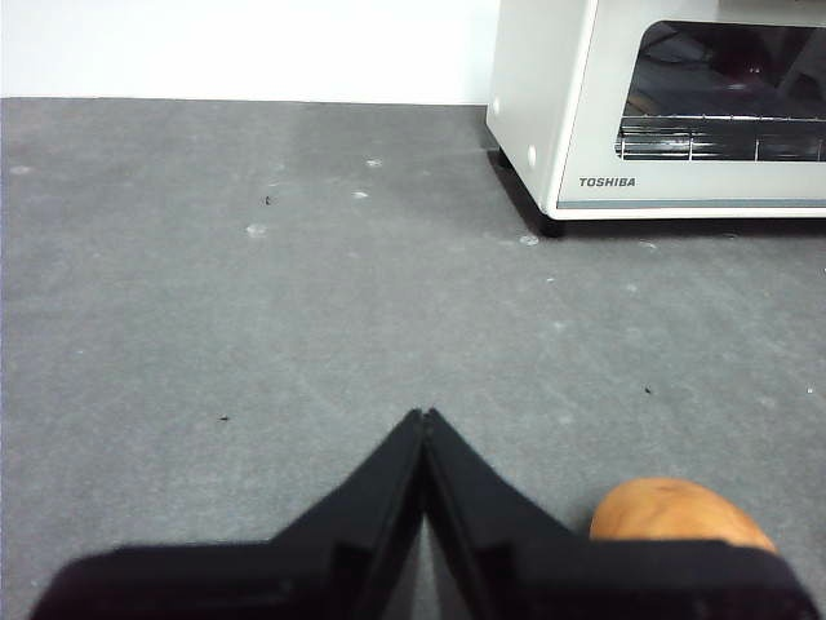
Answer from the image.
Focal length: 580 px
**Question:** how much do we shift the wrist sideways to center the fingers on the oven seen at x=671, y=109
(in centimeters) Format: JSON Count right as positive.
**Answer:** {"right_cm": 16.2}

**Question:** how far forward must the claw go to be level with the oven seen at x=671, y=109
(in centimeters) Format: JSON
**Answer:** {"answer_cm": 30.4}

